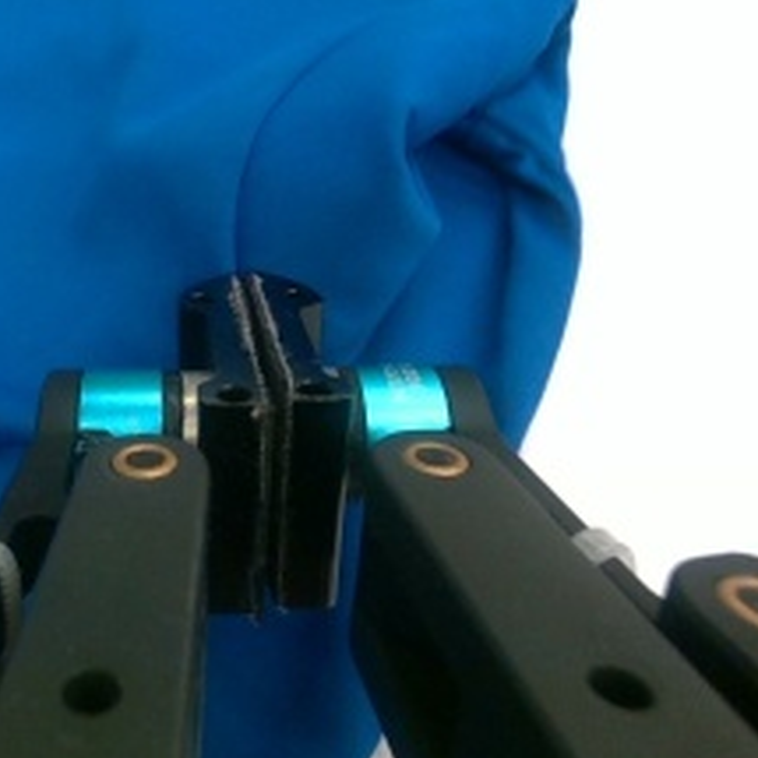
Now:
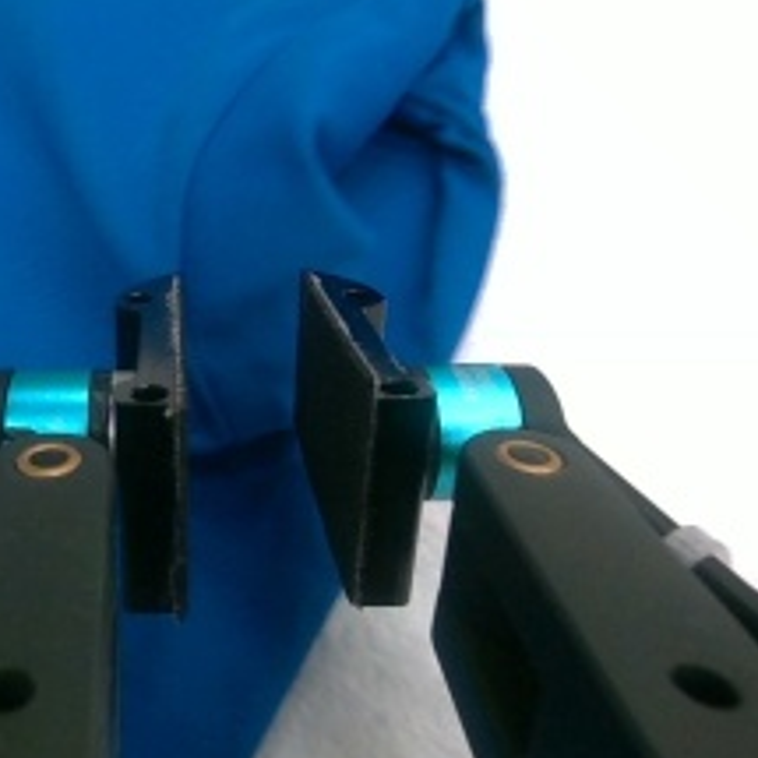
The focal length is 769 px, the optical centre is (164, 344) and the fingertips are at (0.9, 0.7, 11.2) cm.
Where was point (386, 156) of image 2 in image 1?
[452, 182]
